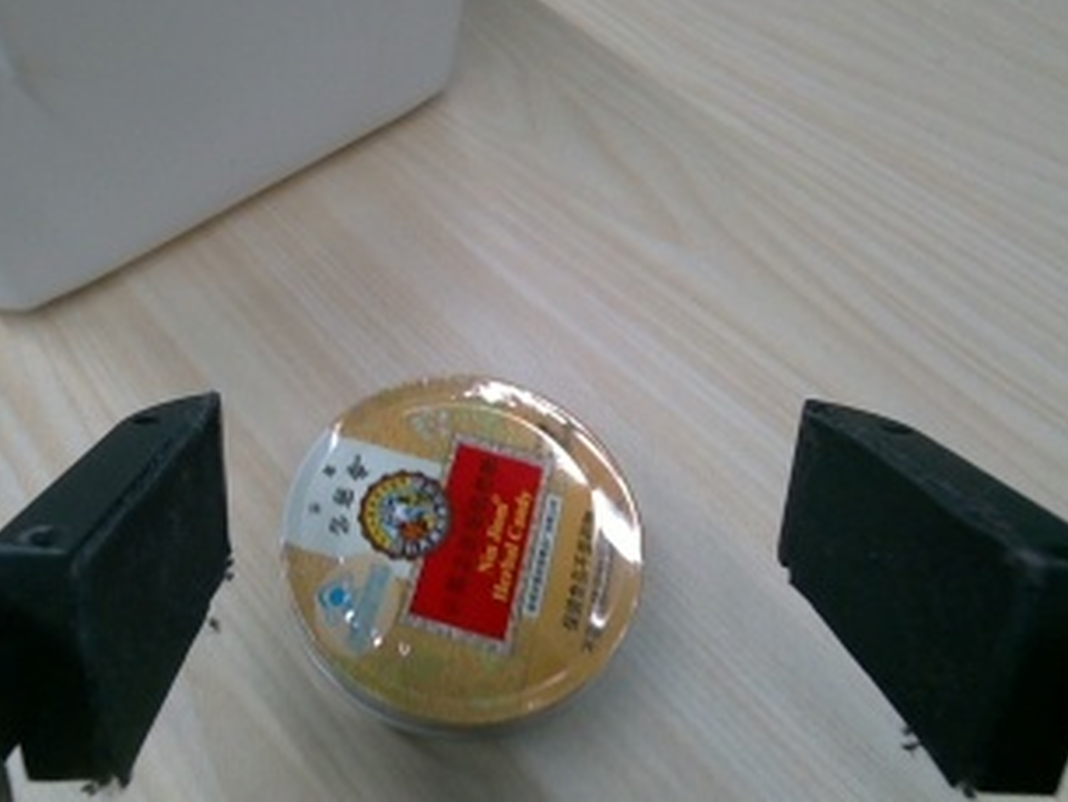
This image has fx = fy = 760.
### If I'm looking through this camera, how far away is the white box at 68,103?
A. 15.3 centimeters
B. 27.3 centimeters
A

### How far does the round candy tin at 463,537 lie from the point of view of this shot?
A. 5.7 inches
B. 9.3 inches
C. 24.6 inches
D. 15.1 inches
A

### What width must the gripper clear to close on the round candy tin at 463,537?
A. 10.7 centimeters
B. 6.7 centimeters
B

